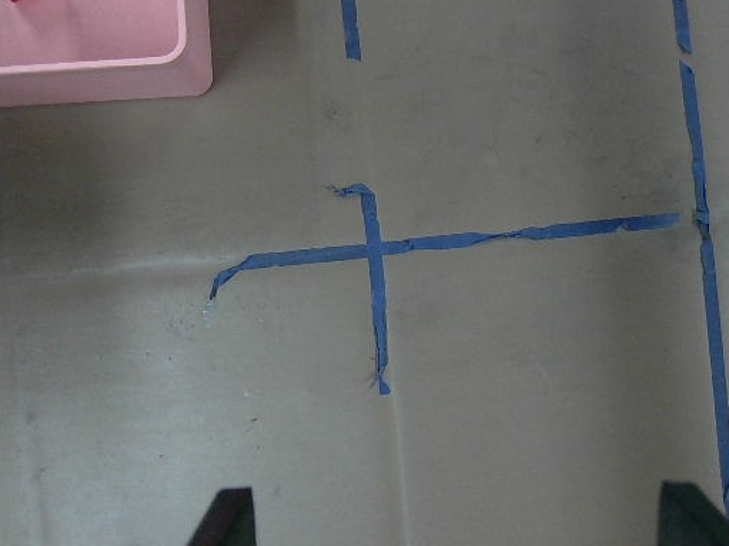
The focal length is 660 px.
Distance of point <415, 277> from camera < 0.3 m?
No
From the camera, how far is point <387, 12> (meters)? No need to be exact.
0.46 m
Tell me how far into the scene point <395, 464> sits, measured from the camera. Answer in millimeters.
468 mm
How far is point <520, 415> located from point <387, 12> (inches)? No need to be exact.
12 in
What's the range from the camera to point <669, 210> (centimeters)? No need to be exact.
46 cm
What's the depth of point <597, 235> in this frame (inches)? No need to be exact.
18 in
